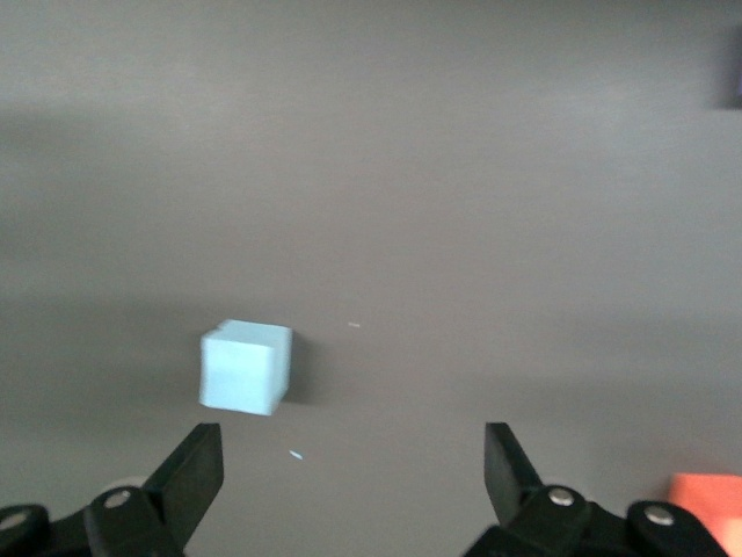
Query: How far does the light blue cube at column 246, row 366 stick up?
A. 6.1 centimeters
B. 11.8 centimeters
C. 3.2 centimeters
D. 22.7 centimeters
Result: A.
